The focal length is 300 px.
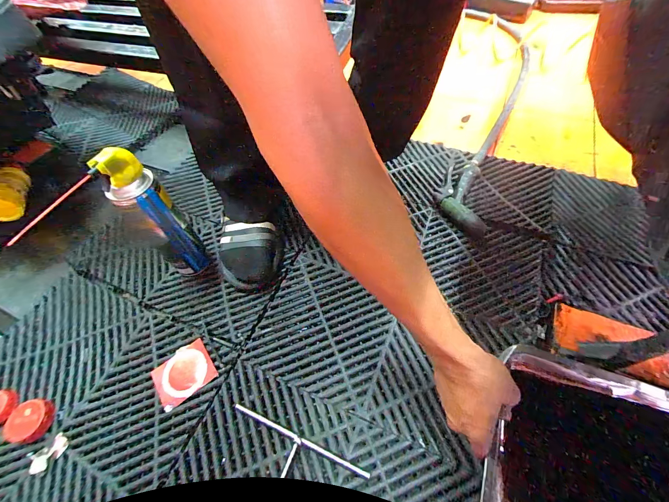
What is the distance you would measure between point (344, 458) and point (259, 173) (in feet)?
1.490

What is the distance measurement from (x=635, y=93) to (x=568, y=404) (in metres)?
0.364

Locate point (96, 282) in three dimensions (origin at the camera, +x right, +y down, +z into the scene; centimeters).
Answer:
(-44.0, 5.9, 56.2)

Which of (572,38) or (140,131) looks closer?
(140,131)

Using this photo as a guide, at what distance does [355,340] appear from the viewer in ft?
1.578

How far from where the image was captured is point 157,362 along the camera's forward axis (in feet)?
1.564

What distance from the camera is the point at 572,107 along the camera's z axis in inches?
33.83

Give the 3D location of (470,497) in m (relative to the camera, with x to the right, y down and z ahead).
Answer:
(0.164, 0.297, 0.366)

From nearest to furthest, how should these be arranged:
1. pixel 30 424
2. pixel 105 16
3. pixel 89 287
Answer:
pixel 30 424 < pixel 89 287 < pixel 105 16

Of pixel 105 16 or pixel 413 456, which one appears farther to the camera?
pixel 105 16

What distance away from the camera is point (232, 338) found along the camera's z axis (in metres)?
0.492

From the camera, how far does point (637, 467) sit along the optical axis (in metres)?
0.322

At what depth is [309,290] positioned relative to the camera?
0.528 meters

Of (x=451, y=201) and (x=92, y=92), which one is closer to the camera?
(x=451, y=201)

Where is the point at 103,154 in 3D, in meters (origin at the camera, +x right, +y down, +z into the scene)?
(-0.287, -0.119, 0.377)

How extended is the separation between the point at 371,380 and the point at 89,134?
3.426ft

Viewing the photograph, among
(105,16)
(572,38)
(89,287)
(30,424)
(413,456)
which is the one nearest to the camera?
(413,456)

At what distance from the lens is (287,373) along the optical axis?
0.460m

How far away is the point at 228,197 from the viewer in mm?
546

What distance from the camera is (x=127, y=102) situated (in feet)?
2.945

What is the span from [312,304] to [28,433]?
439 millimetres

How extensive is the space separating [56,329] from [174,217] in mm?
310

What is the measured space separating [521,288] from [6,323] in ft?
3.348
